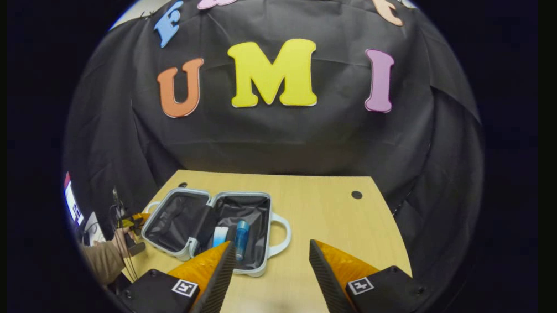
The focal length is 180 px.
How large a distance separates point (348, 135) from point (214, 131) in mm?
622

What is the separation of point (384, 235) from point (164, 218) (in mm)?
826

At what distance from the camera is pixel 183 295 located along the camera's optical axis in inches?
1.98

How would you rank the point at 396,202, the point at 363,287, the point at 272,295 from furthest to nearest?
1. the point at 396,202
2. the point at 272,295
3. the point at 363,287

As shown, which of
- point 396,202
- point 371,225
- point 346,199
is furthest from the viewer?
point 396,202

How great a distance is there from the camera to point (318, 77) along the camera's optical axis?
680mm

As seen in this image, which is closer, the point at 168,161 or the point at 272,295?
the point at 272,295

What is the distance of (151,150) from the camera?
880mm

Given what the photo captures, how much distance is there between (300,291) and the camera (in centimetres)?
35.8

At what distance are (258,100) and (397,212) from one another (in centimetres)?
117.1

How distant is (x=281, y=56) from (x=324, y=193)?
69.1 centimetres

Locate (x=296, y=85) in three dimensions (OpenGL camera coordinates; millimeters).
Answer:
(79, 337, -711)

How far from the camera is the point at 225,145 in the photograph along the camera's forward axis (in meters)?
0.868

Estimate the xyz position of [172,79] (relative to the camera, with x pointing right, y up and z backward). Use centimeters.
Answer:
(-51.5, 46.0, -72.8)

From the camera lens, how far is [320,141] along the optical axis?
81.0 centimetres

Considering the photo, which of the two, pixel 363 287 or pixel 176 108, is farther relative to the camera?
pixel 176 108

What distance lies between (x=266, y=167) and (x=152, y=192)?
27.64 inches

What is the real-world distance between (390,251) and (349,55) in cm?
85.9

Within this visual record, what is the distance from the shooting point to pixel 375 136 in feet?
2.522

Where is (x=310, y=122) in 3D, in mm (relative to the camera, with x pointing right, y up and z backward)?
(140, 171, -775)

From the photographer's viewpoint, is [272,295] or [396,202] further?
[396,202]

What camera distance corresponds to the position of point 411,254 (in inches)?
32.36

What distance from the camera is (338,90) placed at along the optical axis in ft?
2.276
